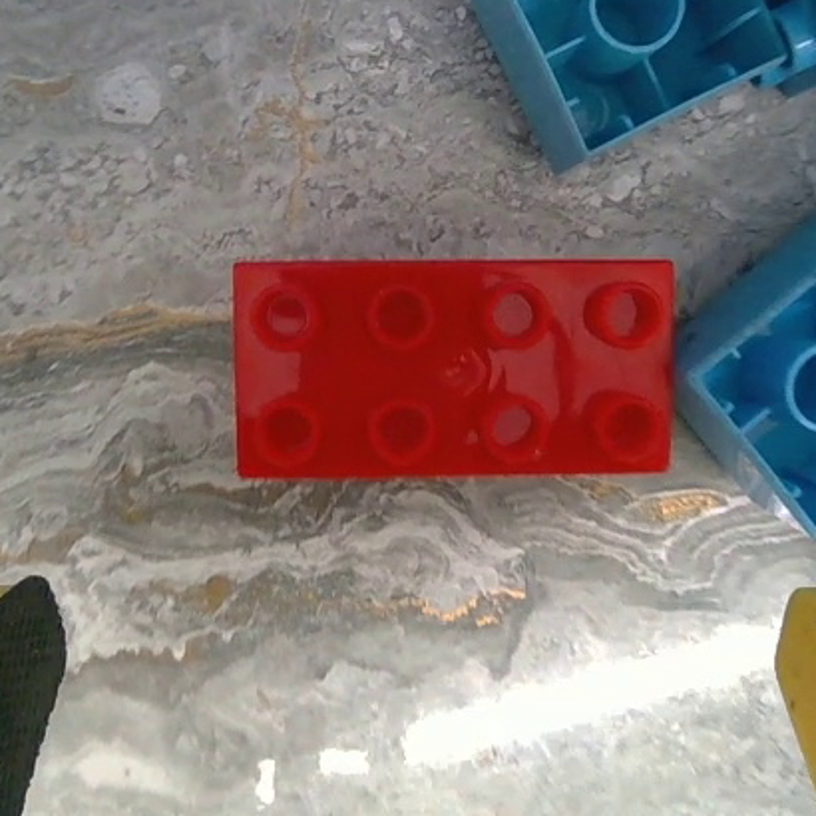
Input: If a spotlight crossed the photo starting at the left edge, would it light the light blue lego at pixel (619, 10) before or after lighting the centre?
Output: after
Input: If this photo were mirrored horizontally, which would appear on the left, the light blue lego at pixel (619, 10) or the red lego at pixel (381, 369)?
Output: the light blue lego
